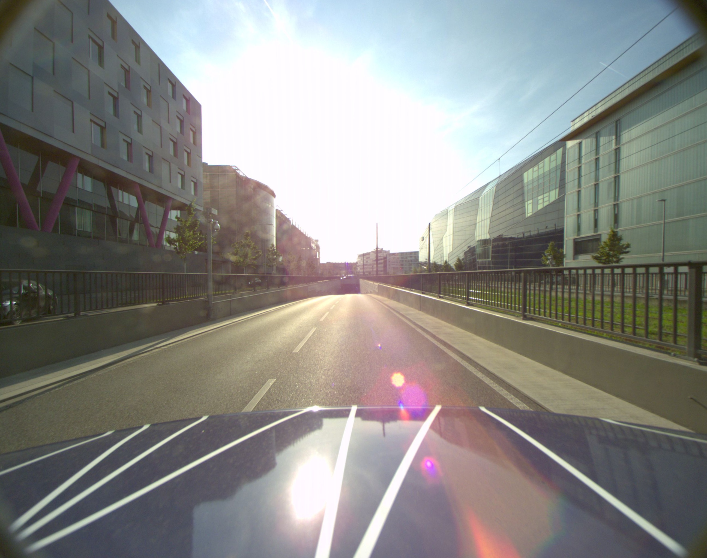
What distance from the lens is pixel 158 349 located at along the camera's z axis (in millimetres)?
6442

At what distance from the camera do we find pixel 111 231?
85.2 ft

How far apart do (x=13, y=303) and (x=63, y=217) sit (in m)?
26.4

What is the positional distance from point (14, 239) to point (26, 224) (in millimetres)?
1601

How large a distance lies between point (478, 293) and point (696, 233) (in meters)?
36.3

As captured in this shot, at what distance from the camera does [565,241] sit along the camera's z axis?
40.2 m

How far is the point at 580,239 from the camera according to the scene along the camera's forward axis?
123 feet

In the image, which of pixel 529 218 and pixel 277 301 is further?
pixel 529 218

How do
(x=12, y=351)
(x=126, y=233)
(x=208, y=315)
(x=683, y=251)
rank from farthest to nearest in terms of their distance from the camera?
(x=126, y=233) → (x=683, y=251) → (x=208, y=315) → (x=12, y=351)

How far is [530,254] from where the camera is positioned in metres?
48.2

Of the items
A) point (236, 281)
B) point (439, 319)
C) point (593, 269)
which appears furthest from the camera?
point (593, 269)

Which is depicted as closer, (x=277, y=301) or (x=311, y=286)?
(x=277, y=301)

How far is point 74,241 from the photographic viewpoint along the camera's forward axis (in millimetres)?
20690

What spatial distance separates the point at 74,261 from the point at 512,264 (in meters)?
66.5

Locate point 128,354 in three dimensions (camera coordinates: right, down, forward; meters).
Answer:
(-5.50, 1.76, 6.02)

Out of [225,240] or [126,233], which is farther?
[225,240]

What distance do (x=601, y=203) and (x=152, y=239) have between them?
58.4 meters

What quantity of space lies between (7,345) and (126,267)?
2766cm

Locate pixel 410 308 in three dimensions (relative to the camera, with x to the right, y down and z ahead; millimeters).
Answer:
(3091, 1505, 13807)

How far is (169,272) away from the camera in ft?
103

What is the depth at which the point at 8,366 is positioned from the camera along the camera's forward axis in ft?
13.8

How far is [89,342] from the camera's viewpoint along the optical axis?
5.49 meters

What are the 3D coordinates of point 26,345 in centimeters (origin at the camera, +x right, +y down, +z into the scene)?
(-588, 114, 445)
